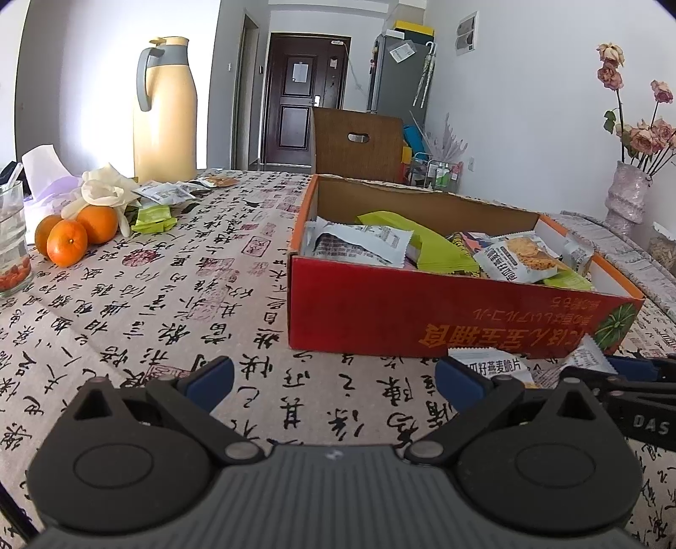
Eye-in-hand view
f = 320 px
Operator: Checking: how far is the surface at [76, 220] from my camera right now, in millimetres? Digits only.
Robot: 272
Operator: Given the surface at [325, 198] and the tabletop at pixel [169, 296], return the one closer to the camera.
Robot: tabletop at pixel [169, 296]
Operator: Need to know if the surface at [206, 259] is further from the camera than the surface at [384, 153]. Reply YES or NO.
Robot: NO.
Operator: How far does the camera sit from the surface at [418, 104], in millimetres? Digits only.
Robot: 2676
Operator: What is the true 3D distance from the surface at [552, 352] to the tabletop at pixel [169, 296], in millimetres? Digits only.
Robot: 325
